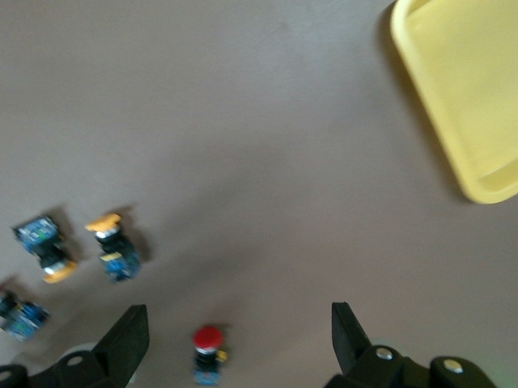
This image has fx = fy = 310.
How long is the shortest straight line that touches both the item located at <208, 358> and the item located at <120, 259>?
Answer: 0.12 m
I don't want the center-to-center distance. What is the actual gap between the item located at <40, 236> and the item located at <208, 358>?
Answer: 0.18 m
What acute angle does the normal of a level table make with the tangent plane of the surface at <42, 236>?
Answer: 38 deg
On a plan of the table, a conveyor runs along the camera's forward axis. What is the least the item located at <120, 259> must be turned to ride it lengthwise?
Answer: 16 deg
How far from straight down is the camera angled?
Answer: 16 deg
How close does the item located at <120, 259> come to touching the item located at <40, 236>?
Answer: 0.04 m
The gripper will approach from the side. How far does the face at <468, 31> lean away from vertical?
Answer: 89 deg
